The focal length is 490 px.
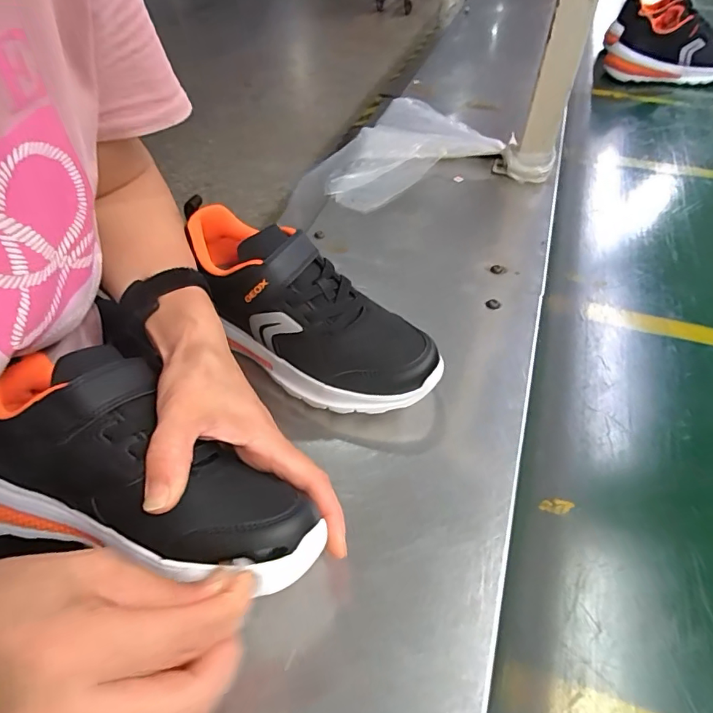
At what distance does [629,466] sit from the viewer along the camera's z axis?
402 mm

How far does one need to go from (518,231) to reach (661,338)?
0.199 m

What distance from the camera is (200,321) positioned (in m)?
0.314

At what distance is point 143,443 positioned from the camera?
254 millimetres

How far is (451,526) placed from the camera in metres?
0.334

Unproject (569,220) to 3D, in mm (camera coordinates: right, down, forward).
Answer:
(280, -179, 638)

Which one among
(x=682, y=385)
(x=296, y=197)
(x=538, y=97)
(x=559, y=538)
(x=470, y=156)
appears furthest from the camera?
(x=296, y=197)

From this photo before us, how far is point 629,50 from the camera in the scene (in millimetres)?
934

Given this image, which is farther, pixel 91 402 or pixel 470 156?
pixel 470 156

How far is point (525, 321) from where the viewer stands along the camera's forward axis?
470 mm

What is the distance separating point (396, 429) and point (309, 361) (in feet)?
0.306

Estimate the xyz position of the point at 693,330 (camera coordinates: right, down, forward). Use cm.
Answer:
(34.6, -2.7, 49.8)

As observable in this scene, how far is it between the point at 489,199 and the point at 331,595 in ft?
1.732

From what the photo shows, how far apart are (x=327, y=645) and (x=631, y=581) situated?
0.215m

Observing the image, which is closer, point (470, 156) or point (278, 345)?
point (278, 345)

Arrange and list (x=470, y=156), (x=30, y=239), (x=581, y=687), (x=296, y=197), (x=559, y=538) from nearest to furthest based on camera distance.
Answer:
(x=30, y=239) < (x=581, y=687) < (x=559, y=538) < (x=470, y=156) < (x=296, y=197)

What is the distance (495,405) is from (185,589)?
0.908ft

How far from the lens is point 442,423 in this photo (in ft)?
1.309

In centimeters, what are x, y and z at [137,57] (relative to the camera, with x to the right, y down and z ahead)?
(-13.5, -18.4, 29.9)

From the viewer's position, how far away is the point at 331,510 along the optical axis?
27.8 centimetres

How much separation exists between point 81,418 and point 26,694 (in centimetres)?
12.8

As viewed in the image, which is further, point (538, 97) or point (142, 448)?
point (538, 97)

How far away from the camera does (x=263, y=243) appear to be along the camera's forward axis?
1.212 ft
